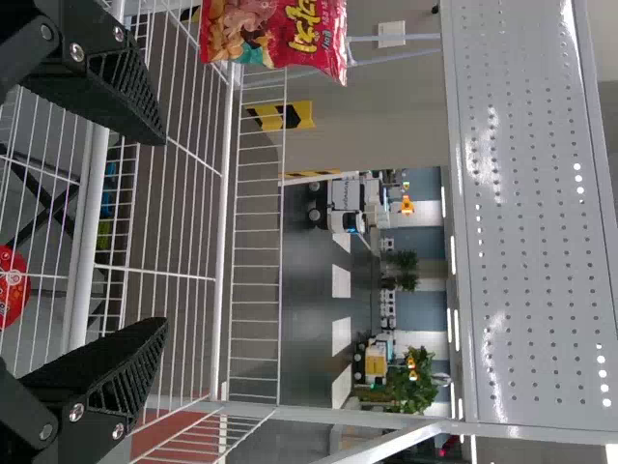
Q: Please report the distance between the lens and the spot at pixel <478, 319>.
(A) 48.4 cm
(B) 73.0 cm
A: (A) 48.4 cm
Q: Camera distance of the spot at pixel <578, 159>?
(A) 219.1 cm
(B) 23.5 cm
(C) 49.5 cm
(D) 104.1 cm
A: (C) 49.5 cm
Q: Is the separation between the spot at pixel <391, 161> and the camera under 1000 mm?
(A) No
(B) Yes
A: (A) No
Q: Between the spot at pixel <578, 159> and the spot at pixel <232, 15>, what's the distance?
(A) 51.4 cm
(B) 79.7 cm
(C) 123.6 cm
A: (A) 51.4 cm
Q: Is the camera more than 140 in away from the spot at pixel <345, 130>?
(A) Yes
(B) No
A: (B) No
